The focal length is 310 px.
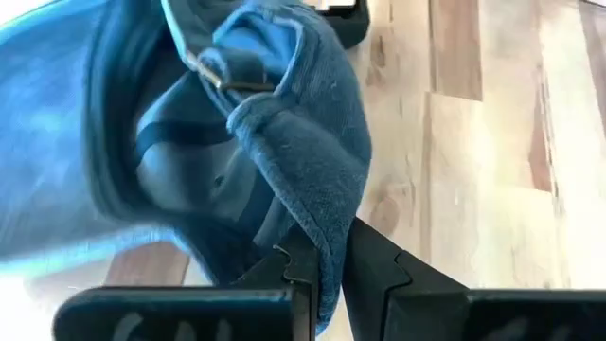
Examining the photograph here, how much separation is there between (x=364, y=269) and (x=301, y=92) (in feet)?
0.203

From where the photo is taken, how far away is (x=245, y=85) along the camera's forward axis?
0.126 m

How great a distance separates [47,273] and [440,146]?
267 millimetres

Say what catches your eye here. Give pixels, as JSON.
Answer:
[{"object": "blue hat", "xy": [237, 142]}]

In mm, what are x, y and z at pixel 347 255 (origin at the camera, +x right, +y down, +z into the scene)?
(11, 22, 83)

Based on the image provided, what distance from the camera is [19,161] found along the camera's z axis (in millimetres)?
174

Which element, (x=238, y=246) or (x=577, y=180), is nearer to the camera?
(x=238, y=246)

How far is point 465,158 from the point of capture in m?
0.224

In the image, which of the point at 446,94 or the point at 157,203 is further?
the point at 446,94

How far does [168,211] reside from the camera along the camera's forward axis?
163mm

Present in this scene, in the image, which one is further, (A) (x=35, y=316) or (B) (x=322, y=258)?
(A) (x=35, y=316)

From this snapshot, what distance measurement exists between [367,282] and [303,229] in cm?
2.2

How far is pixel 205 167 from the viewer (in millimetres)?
173

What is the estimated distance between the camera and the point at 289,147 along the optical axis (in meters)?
0.095

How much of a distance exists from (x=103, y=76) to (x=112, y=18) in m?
0.033

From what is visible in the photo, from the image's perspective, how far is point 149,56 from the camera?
0.188m

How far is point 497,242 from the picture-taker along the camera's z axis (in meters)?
0.202

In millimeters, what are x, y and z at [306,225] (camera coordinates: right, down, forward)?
(0, 15, 85)
